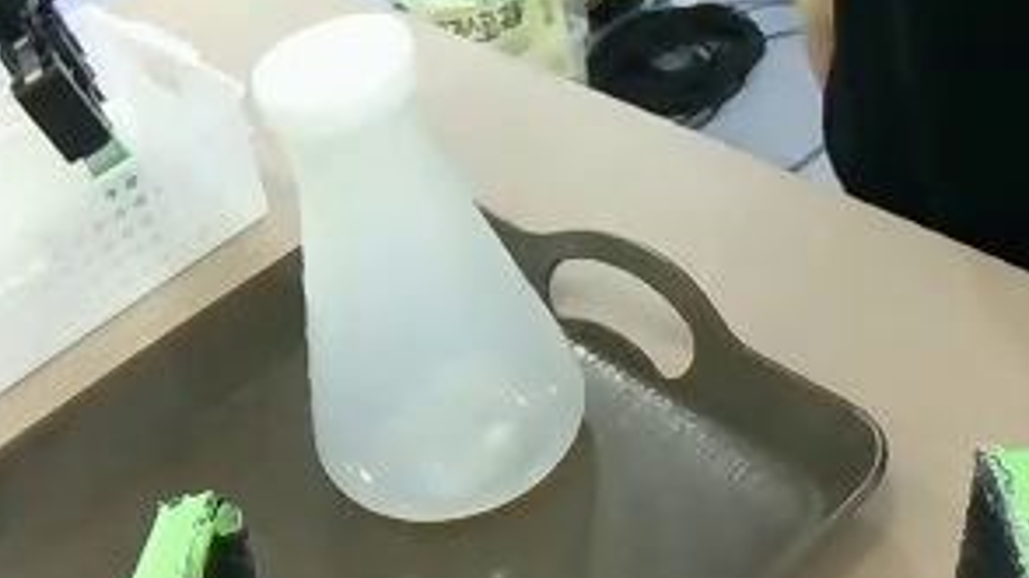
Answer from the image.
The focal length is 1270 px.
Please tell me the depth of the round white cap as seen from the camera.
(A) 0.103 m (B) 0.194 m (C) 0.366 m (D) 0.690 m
C
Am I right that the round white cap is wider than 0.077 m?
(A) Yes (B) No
B
